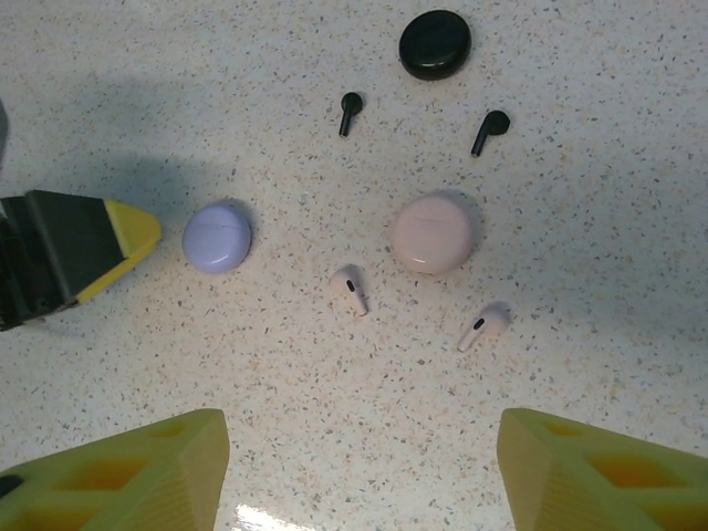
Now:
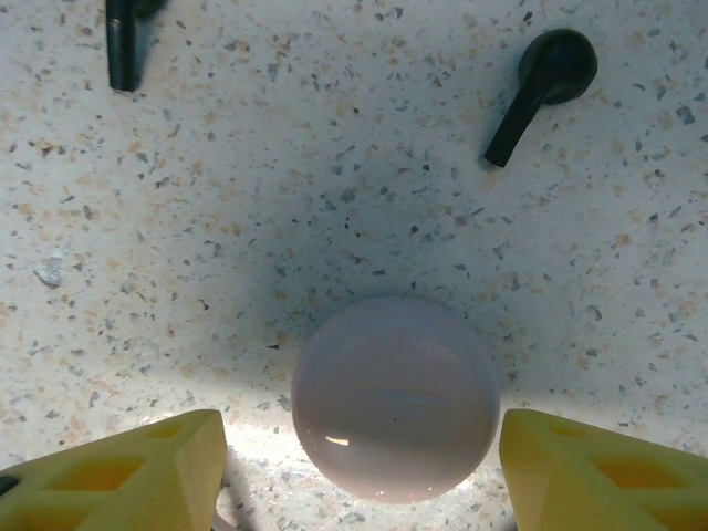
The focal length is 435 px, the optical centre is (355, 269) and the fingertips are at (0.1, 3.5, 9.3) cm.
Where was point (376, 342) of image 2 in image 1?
[424, 204]
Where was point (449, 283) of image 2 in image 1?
[457, 193]
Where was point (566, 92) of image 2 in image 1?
[498, 130]
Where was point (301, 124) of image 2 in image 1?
[403, 146]
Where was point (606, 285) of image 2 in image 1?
[523, 201]
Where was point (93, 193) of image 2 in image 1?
[324, 171]
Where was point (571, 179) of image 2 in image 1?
[506, 162]
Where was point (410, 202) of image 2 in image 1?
[443, 171]
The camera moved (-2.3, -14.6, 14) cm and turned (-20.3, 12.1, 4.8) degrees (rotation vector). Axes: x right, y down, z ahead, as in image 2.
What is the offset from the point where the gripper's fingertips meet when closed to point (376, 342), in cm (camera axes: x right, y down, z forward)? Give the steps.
Same point in image 1: (424, 204)
Lens distortion: small
Corrected for the turn = (424, 204) rotated by (20.3, -12.1, -4.8) degrees = (320, 29)
Parallax in y = 29 - 342 = -313 px
Pixels from centre = 29 - 269 = -240 px
Depth = (focal length * move down - pixels from centre * move ahead) / parallax = (435 * (-14.6) - (-240) * 14) / (-313) = (-6351 - (-3360)) / (-313) = -2991 / (-313) = 9.6 cm
Right of the camera = (x - centre x) * depth / focal length = (376 - 355) * 9.6 / 435 = 0.5 cm
Down from the camera = (y - centre y) * depth / focal length = (342 - 269) * 9.6 / 435 = 1.6 cm
Offset = (right, down, depth) - fingertips = (0.5, 1.6, 9.6) - (0.1, 3.5, 9.3) = (0.4, -1.9, 0.3) cm
Would the fingertips close on that exact spot? maybe
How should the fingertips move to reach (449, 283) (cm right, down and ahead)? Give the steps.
Same point in image 1: (457, 193)
Lens distortion: small
Corrected for the turn = (457, 193) rotated by (20.3, -12.1, -4.8) degrees = (356, 14)
Parallax in y = 14 - 283 = -269 px
Pixels from centre = 14 - 269 = -255 px
Depth = (focal length * move down - pixels from centre * move ahead) / parallax = (435 * (-14.6) - (-255) * 14) / (-269) = (-6351 - (-3570)) / (-269) = -2781 / (-269) = 10.3 cm
Right of the camera = (x - centre x) * depth / focal length = (449 - 355) * 10.3 / 435 = 2.2 cm
Down from the camera = (y - centre y) * depth / focal length = (283 - 269) * 10.3 / 435 = 0.3 cm
Offset = (right, down, depth) - fingertips = (2.2, 0.3, 10.3) - (0.1, 3.5, 9.3) = (2.1, -3.2, 1.0) cm
Would the fingertips close on that exact spot? no
